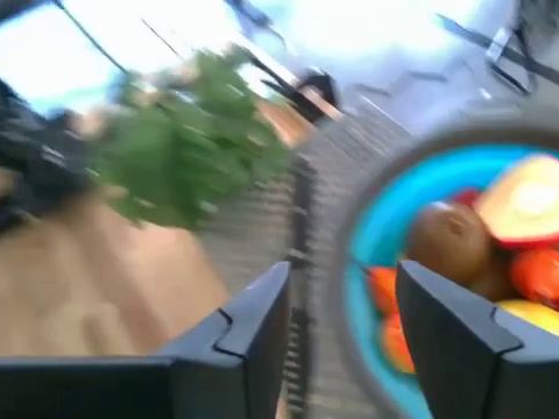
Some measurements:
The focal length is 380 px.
How far are the pincers' tips from the brown kiwi at pixel <445, 238>? I need it in cm. Answer in a sentence.
The gap from the gripper tips to the brown kiwi at pixel <445, 238> is around 12.0 cm.

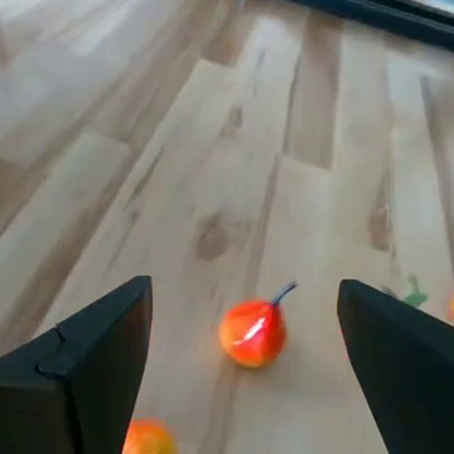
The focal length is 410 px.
How far are the pincers' tips from the small red fruit at pixel <252, 333>? I need it in cm. Answer in a sentence.
The gap from the gripper tips to the small red fruit at pixel <252, 333> is around 8.1 cm.

